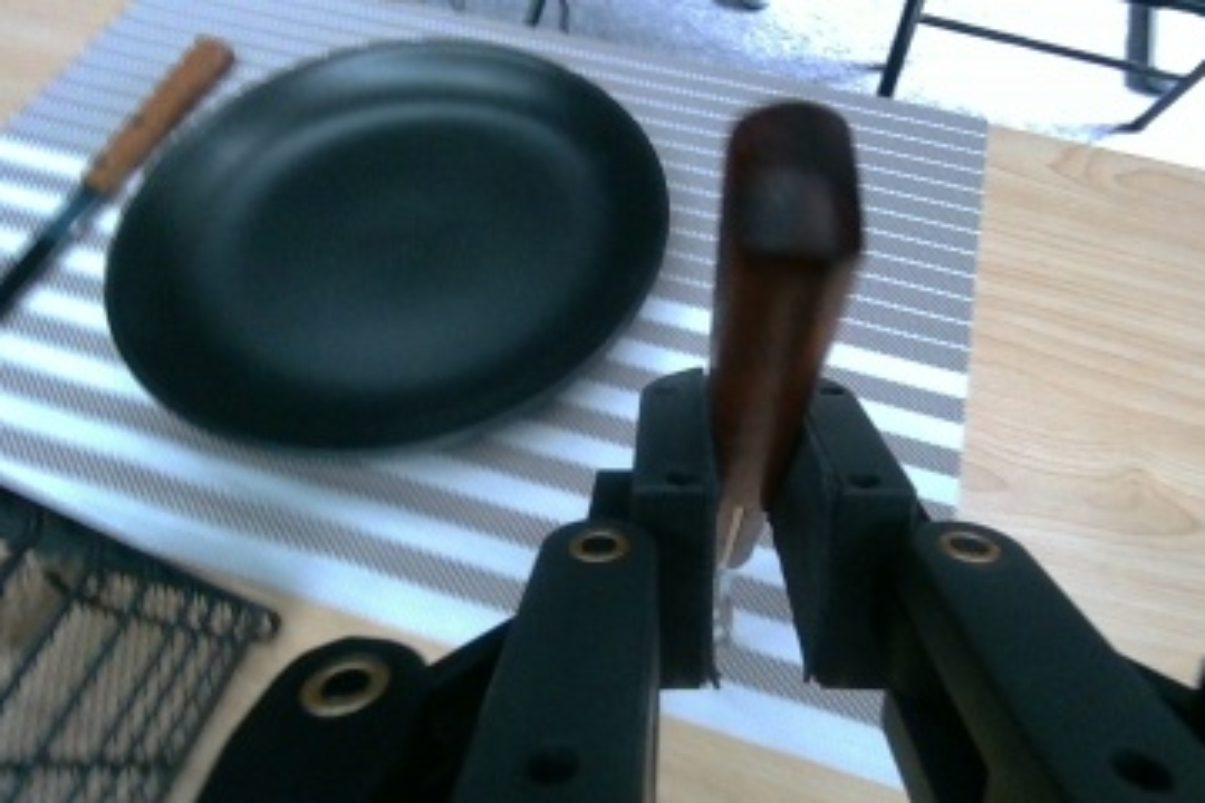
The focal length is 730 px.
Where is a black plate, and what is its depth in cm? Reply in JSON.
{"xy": [386, 255], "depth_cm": 29.6}
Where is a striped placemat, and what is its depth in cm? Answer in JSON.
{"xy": [396, 537], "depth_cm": 24.9}
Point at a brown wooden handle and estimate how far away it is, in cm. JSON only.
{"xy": [209, 58], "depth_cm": 35.8}
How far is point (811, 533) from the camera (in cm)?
8.3
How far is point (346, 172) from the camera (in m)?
0.32
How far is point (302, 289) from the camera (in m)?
0.29
